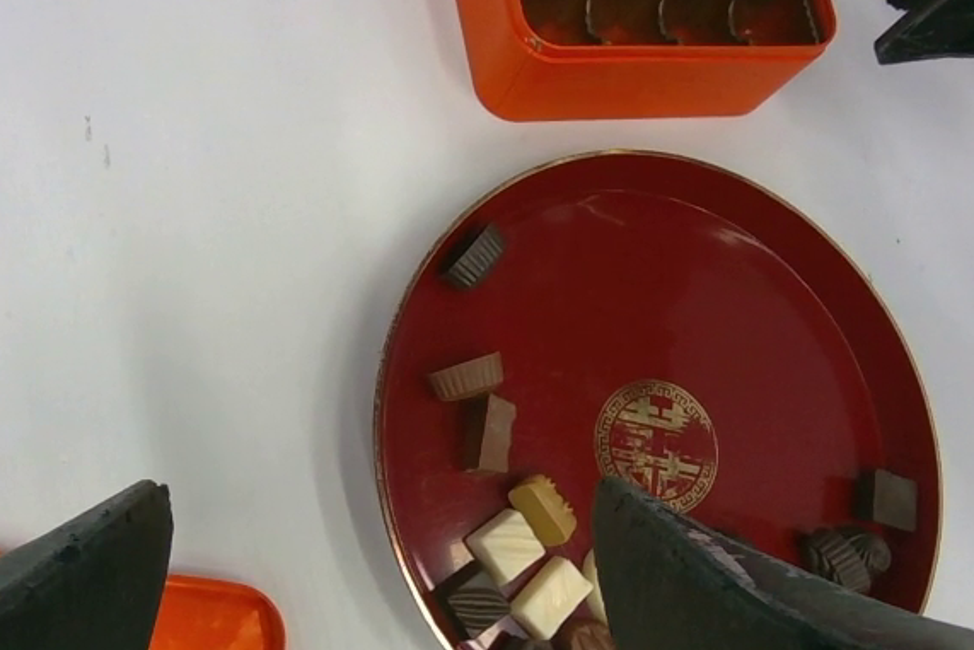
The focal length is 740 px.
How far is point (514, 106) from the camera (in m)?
0.382
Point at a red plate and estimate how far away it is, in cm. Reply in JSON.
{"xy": [671, 304], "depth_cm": 39.0}
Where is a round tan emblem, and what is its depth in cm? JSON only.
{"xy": [655, 439], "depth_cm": 37.1}
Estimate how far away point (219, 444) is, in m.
0.325
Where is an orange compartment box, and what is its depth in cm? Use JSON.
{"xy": [539, 81], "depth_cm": 36.1}
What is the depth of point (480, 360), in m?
0.334
